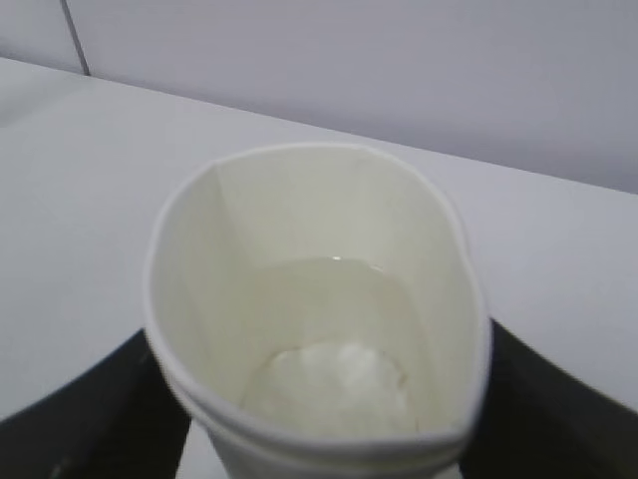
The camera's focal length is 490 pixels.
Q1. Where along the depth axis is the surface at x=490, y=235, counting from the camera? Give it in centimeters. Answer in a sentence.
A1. The surface at x=490, y=235 has a depth from the camera of 22.6 centimeters.

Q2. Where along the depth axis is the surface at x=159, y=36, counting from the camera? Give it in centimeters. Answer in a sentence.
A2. The surface at x=159, y=36 has a depth from the camera of 34.4 centimeters.

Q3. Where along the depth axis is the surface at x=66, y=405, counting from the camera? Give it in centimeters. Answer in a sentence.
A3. The surface at x=66, y=405 has a depth from the camera of 7.2 centimeters.

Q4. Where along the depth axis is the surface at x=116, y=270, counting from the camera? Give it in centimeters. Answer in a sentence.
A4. The surface at x=116, y=270 has a depth from the camera of 22.4 centimeters.

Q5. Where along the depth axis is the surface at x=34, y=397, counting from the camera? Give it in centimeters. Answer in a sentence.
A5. The surface at x=34, y=397 has a depth from the camera of 17.6 centimeters.

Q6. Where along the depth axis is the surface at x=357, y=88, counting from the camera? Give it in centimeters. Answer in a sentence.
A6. The surface at x=357, y=88 has a depth from the camera of 29.5 centimeters.

